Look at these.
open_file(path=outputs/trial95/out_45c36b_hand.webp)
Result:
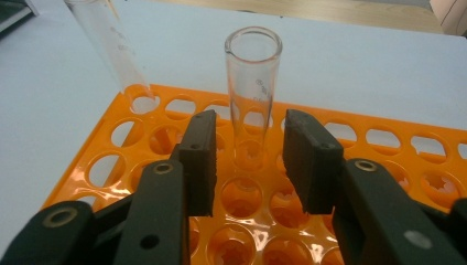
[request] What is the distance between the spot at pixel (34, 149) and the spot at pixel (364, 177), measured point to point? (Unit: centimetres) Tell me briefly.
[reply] Roughly 22.1 centimeters.
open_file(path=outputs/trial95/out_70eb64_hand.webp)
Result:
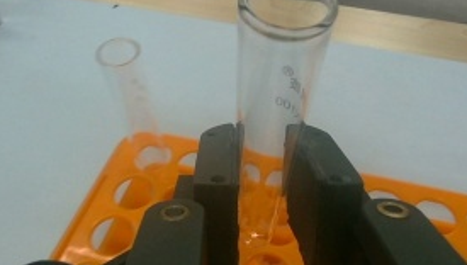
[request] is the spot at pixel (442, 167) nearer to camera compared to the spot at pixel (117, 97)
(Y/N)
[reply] N
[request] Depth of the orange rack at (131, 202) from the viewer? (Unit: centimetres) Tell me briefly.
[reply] That's 16.7 centimeters.
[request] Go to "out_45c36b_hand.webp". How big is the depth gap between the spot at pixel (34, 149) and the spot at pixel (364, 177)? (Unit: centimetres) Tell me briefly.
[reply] Depth difference is 11.6 centimeters.
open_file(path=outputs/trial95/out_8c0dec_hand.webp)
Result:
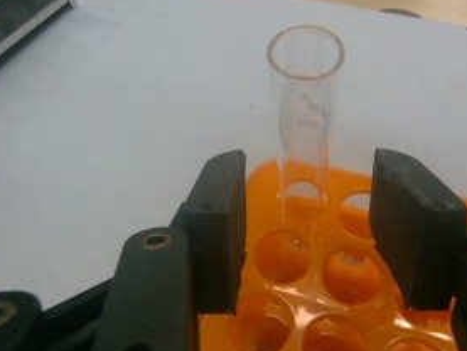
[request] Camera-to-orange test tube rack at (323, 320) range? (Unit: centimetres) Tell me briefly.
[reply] Maybe 10.3 centimeters.
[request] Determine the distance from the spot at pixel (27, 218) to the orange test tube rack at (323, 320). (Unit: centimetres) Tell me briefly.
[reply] It comes to 16.0 centimeters.
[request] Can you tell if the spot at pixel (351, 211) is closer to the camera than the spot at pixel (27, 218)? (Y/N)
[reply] Y
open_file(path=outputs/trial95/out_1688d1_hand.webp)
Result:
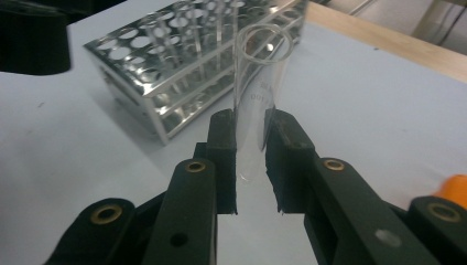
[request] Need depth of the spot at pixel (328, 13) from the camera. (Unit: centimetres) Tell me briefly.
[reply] Close to 43.2 centimeters.
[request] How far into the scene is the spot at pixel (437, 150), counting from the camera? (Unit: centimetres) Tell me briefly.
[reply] I'd estimate 23.5 centimeters.
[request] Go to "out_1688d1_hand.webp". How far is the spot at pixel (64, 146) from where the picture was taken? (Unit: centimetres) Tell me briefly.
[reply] It's 24.7 centimeters away.
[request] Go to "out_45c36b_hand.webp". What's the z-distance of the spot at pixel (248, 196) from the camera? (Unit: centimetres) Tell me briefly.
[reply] I'd say 10.9 centimeters.
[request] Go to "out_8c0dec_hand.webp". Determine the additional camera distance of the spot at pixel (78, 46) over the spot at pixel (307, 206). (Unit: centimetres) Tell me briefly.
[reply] The spot at pixel (78, 46) is farther by 15.5 centimeters.
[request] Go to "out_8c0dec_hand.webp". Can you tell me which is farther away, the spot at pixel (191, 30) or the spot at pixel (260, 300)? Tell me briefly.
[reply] It's the spot at pixel (191, 30).
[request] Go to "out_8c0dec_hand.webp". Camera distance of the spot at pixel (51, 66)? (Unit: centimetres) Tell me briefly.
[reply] It's 26.6 centimeters away.
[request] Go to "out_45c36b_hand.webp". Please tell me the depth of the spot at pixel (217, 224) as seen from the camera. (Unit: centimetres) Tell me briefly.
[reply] I'd say 10.1 centimeters.
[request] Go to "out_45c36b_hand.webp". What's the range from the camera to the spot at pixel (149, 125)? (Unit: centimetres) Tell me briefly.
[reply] It's roughly 13.3 centimeters from the lens.
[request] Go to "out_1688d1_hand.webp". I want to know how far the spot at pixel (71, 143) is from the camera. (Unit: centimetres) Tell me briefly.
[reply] Estimated at 24.9 centimeters.
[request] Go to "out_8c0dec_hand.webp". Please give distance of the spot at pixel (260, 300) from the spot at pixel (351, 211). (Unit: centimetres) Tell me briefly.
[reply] Best guess: 4.3 centimeters.
